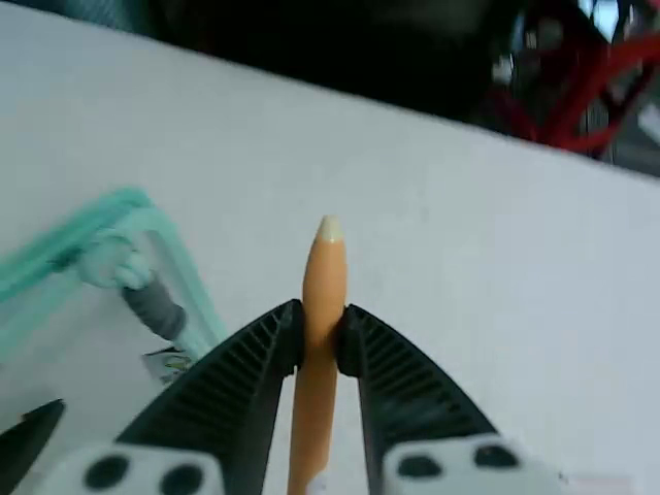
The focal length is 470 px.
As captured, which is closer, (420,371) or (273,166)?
(420,371)

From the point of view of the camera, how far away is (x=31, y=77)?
51.9 centimetres

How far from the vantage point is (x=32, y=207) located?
1.435ft

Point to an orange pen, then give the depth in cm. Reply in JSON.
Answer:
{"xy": [324, 259], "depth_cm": 13.3}

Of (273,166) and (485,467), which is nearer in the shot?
(485,467)

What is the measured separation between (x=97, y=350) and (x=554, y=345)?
1.265 ft

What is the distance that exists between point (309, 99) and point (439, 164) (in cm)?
16.4

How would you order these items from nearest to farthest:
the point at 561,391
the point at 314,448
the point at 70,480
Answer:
the point at 70,480 → the point at 314,448 → the point at 561,391

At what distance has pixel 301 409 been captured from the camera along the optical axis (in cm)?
14.6

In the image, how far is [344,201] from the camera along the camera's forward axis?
47.0 centimetres

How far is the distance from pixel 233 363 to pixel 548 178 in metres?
0.486

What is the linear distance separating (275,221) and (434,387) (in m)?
0.365

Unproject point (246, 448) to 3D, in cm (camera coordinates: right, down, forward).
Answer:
(-1.4, 3.8, 8.7)

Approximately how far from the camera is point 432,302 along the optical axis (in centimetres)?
42.3

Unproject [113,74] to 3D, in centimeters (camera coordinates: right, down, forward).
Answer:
(-23.7, -18.7, 53.0)

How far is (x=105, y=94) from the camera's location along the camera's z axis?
51.4 cm

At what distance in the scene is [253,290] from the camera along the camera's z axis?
0.413m

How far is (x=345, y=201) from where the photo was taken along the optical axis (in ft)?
1.541
